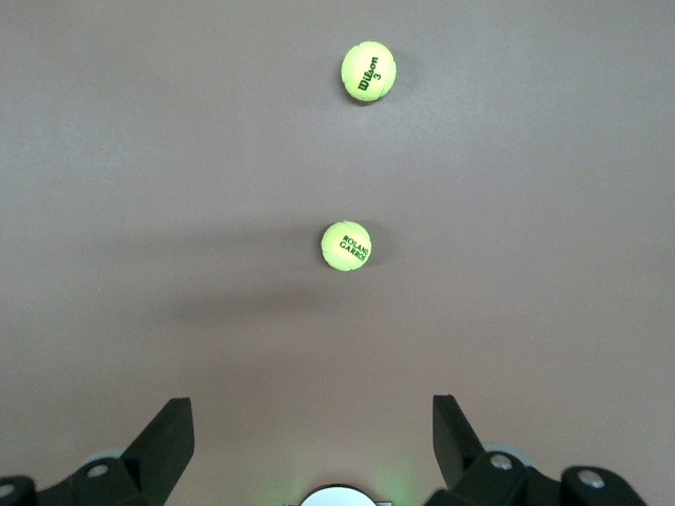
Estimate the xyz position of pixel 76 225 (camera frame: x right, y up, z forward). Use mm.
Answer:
(-390, 44, 598)

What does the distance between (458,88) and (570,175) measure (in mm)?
201

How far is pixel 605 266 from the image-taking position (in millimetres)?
600

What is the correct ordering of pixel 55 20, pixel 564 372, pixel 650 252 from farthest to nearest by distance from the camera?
1. pixel 564 372
2. pixel 650 252
3. pixel 55 20

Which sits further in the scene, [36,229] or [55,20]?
[36,229]

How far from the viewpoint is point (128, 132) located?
567 mm

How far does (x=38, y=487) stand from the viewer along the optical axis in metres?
0.701

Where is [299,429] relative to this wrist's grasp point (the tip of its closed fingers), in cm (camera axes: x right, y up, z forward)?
(-5.7, -22.9, 50.7)

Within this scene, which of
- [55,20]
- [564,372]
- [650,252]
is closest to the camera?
[55,20]

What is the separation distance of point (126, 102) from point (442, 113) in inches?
17.14

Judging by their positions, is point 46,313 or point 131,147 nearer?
point 131,147

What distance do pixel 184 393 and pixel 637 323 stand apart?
2.363ft

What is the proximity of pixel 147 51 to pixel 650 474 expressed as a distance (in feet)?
3.342

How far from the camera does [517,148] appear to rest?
56.4 cm

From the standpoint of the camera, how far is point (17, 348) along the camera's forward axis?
0.645 meters

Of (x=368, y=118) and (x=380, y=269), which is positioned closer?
(x=368, y=118)

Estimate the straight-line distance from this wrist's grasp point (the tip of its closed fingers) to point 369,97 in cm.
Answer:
44.2

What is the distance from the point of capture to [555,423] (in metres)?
0.661

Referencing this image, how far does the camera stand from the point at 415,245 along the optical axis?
1.962 ft

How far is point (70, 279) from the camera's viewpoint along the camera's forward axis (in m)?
0.618

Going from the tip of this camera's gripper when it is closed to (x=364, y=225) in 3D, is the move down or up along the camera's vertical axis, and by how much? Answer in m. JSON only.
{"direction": "up", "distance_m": 0.103}

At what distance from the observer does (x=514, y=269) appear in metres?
0.604

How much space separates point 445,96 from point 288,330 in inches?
16.05

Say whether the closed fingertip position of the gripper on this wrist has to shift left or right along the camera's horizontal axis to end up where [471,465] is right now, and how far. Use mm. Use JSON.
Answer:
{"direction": "right", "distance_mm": 46}

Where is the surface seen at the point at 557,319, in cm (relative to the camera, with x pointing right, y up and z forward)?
(33.3, -10.0, 62.0)

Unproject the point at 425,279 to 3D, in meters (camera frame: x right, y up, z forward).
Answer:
(0.128, -0.038, 0.610)

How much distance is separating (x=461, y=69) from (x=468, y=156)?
0.379 feet
